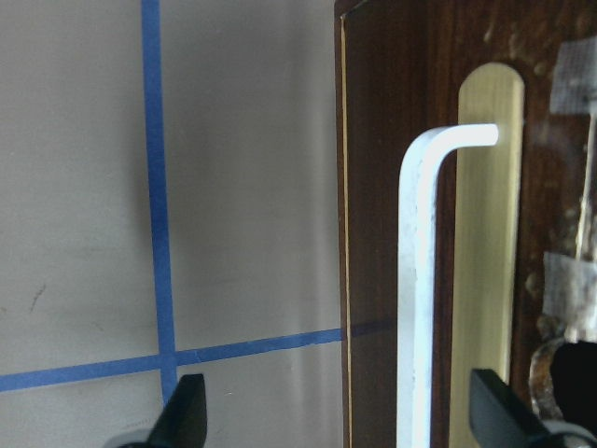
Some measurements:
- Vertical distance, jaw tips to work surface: 14.1 centimeters
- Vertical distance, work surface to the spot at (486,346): 15.8 centimeters
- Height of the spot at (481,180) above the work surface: 15.3 centimeters
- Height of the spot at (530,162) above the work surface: 17.1 centimeters
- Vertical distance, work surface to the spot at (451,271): 13.6 centimeters
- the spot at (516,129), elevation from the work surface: 16.7 centimeters
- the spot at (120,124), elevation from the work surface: 0.0 centimeters
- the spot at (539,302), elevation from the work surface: 17.8 centimeters
